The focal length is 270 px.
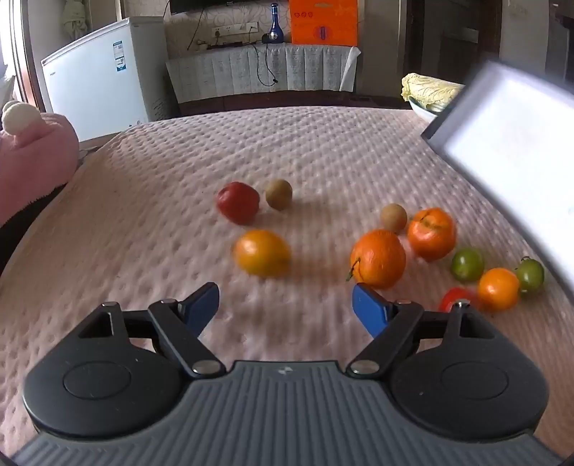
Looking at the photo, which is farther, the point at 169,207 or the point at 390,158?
the point at 390,158

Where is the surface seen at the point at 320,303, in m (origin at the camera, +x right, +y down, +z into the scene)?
(0.022, 0.051, 0.168)

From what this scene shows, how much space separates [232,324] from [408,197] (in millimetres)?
202

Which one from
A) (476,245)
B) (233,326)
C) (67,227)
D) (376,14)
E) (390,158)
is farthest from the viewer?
(376,14)

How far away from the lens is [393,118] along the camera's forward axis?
1.354ft

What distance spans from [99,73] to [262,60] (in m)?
1.06

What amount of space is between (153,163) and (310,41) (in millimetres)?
1510

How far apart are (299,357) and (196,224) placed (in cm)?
14.6

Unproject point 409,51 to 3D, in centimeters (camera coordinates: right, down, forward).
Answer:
(100.2, -141.0, 167.1)

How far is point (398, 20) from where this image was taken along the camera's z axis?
146.3cm

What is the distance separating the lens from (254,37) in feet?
5.38

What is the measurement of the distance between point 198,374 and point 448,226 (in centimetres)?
18.8

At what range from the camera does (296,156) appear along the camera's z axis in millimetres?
317

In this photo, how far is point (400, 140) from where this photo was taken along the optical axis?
350 mm

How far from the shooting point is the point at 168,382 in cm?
5.2

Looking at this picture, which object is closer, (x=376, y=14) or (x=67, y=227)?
(x=67, y=227)

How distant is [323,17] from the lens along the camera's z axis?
1227mm

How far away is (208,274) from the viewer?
0.19 m

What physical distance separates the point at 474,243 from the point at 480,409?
0.20 m

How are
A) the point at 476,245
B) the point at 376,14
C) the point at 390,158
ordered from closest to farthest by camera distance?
the point at 476,245 < the point at 390,158 < the point at 376,14

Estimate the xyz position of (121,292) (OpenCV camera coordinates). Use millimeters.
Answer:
(-127, 52, 173)

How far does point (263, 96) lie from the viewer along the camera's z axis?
5.193ft
